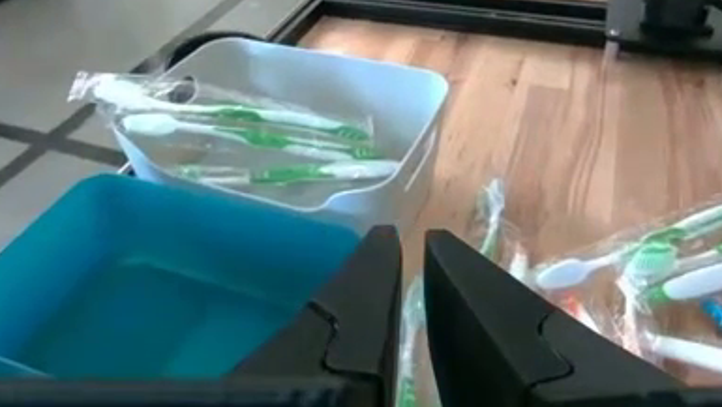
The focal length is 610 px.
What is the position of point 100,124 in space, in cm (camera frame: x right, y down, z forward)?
(-91.4, -27.7, 210.4)

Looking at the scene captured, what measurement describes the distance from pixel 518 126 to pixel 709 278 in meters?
0.20

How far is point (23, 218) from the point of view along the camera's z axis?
1.75 meters

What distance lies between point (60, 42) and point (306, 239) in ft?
8.98

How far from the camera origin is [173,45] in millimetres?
2552

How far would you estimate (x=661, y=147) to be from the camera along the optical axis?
0.47 metres

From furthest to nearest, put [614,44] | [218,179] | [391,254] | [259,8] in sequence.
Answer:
[259,8] > [614,44] > [218,179] > [391,254]

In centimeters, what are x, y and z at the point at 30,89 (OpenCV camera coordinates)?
(-129.1, -44.7, 233.0)

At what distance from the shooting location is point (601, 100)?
526mm

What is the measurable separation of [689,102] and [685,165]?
0.321ft

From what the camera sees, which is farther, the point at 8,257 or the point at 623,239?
the point at 623,239

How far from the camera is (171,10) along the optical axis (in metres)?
2.84

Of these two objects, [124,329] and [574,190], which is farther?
[574,190]

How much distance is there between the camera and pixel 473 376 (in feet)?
0.25

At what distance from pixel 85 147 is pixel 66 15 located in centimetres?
120.0

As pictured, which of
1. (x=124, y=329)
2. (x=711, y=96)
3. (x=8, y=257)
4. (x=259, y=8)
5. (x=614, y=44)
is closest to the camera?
(x=8, y=257)

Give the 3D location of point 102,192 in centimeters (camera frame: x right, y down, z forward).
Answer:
(-15.7, -0.7, 36.8)

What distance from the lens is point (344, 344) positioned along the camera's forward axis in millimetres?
66

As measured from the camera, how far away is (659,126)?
0.49 m

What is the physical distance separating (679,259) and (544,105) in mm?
206

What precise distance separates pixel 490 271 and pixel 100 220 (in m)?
0.34

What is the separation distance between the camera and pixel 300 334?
0.226ft
